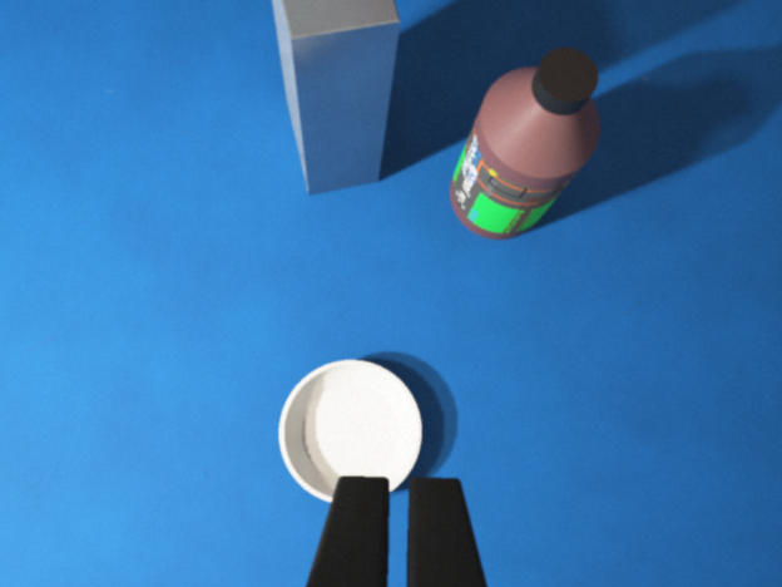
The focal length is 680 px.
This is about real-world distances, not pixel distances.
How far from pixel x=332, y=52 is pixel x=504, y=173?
12.0 cm

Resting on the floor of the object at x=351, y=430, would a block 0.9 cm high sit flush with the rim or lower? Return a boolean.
true

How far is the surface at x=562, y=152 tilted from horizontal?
56°

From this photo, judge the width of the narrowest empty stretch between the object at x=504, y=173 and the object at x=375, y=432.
11.8 cm

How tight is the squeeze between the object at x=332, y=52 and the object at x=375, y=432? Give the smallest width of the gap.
12.0 cm

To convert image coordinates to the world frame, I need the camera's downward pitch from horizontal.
76°

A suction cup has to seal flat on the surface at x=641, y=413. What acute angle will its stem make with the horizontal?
90°

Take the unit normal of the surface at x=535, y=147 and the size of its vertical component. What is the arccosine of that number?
56°

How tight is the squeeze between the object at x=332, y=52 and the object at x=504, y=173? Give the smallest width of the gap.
5.1 cm

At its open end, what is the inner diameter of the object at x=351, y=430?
8.2 cm

